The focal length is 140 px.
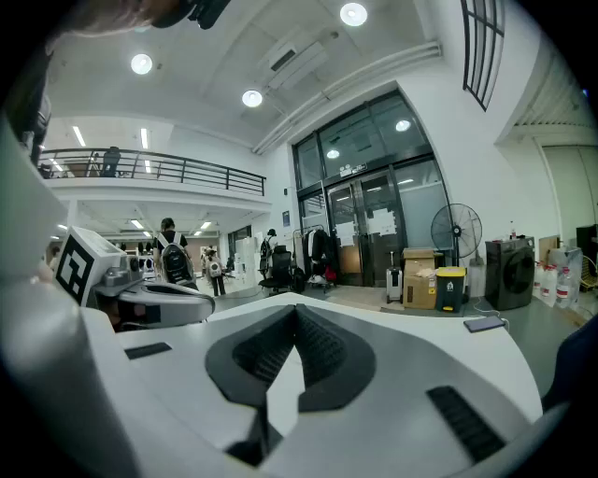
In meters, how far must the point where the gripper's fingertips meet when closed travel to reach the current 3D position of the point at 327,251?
2.989

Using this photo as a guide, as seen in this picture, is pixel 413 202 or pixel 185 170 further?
pixel 185 170

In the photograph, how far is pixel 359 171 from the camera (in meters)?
2.875

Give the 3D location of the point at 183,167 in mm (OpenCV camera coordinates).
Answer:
(-2985, -1785, 2859)

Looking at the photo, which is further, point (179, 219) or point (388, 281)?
point (179, 219)

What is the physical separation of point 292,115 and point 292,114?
3.0 centimetres

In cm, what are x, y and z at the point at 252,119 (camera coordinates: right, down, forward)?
(-146.7, -373.0, 366.2)

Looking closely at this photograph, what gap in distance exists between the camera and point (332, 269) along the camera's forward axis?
300.8 cm

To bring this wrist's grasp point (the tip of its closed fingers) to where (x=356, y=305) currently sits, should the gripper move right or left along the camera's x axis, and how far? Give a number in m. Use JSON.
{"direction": "right", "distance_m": 0.967}

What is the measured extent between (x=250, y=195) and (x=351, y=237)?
3.095 m

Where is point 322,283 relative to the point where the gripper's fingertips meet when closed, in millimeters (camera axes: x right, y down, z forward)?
(570, 1046, 3064)

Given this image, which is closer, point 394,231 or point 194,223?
point 394,231

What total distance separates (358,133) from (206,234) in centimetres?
692.7

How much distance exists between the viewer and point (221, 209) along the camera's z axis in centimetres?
381.5

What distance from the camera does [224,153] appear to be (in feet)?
12.527

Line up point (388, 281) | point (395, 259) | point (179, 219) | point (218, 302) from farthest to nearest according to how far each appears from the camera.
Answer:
point (179, 219)
point (218, 302)
point (395, 259)
point (388, 281)

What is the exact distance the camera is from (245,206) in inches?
158.01

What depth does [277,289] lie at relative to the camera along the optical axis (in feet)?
9.893

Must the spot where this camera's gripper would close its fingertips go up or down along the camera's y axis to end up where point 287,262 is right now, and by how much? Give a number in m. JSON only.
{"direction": "down", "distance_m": 0.513}

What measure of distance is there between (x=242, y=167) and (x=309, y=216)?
9.192 ft

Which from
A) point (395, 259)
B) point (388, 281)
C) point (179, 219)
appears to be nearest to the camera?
point (388, 281)

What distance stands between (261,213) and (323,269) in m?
2.990

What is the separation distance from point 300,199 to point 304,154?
60.37 inches

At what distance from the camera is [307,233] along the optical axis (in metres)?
3.278

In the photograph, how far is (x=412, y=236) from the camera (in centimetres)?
226.4

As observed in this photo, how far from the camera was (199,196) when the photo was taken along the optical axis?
3056 mm

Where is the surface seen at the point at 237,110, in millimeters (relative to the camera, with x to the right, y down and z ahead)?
(-1772, -3671, 3124)
